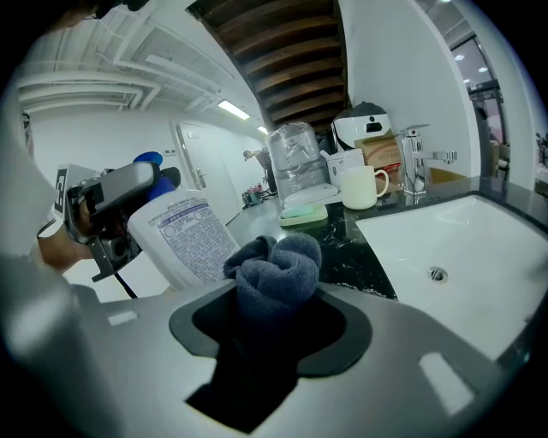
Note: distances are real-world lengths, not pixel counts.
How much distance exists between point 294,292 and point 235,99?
3333 mm

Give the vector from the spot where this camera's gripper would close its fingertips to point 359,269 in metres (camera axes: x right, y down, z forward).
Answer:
(0.114, 0.013, 0.027)

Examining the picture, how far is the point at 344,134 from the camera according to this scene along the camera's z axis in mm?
982

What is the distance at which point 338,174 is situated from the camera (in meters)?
0.90

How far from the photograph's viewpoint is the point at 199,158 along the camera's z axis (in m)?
1.95

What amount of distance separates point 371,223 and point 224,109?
363.5cm

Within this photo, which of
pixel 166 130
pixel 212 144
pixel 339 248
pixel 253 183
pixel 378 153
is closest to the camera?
pixel 339 248

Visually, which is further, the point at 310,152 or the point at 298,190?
the point at 298,190

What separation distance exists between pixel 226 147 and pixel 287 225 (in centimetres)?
307.5

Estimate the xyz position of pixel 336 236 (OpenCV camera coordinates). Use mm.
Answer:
(115, 37, 212)

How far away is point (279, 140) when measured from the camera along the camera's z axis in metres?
1.17

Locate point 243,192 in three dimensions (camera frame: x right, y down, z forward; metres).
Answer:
(-0.692, -0.567, 3.136)

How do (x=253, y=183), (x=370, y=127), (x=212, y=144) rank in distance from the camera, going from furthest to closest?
(x=253, y=183), (x=212, y=144), (x=370, y=127)

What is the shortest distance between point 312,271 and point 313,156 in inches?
50.64

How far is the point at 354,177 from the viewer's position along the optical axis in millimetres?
255

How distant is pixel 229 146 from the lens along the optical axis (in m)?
2.79

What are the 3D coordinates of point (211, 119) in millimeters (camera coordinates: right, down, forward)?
(-1305, -2116, 2300)

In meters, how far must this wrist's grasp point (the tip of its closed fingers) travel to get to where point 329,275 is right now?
0.09

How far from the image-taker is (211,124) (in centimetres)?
227.0

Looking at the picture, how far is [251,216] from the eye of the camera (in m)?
2.39

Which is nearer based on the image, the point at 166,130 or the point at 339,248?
the point at 339,248

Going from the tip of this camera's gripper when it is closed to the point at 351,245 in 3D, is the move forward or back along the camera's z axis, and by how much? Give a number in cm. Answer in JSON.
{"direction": "forward", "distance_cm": 7.1}

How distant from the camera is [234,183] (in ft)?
9.25

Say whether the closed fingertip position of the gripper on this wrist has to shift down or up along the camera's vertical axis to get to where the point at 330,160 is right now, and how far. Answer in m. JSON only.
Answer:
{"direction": "up", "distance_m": 0.510}

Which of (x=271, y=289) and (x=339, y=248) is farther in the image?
(x=339, y=248)

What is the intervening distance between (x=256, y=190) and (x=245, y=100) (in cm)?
220.3

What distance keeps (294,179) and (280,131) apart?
0.50 metres
